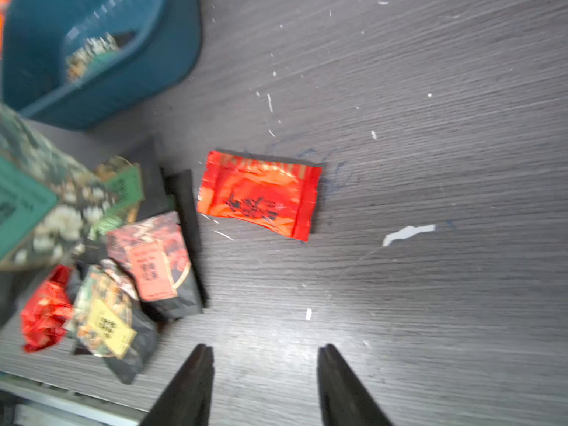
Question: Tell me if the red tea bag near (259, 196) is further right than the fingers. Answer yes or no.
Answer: No.

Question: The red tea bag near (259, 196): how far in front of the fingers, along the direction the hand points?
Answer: 121 millimetres.

